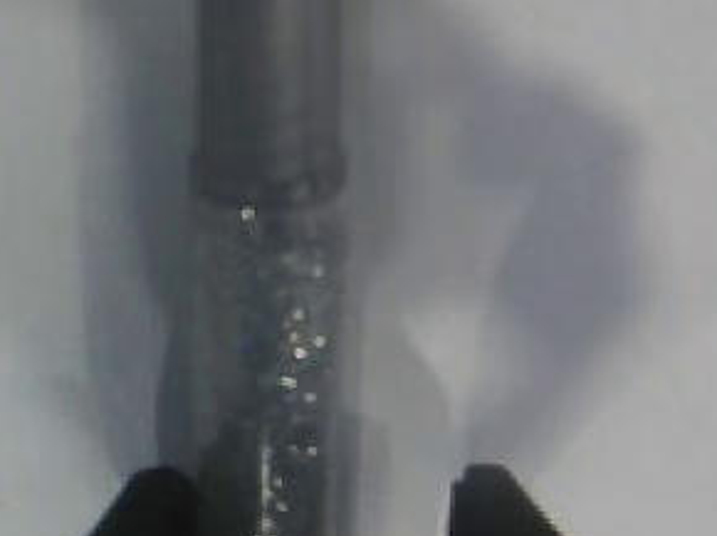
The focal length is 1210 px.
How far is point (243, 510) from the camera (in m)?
0.11
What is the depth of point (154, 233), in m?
0.12
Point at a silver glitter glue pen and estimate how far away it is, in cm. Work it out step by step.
Pixel: (268, 300)
Endpoints: (212, 325), (341, 326)
Apparent size = √((341 − 212)² + (326 − 325)²) = 129 px
Actual size ≈ 1.2 cm
Depth = focal length × actual size ÷ apparent size = 1210 × 1.2 ÷ 129 = 11.3 cm
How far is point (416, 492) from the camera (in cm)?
12.9
